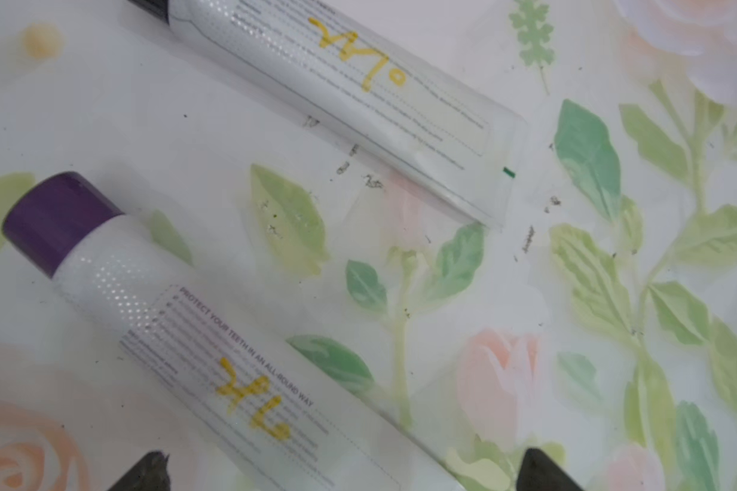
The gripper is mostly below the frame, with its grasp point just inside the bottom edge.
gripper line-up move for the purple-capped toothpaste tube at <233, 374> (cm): 3.6 to the left, 0.2 up
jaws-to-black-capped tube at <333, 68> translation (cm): 0.6 to the left, 7.8 up, 9.0 forward
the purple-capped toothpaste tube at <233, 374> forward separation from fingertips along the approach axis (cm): 3.1
